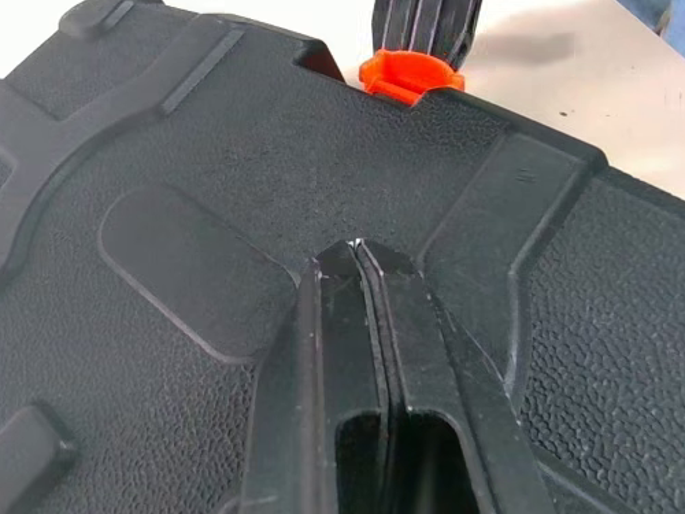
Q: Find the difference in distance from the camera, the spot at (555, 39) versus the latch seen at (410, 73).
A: 61 mm
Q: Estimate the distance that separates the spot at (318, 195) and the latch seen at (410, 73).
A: 43 mm
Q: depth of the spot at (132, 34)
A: 172 mm
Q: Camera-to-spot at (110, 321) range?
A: 115 mm
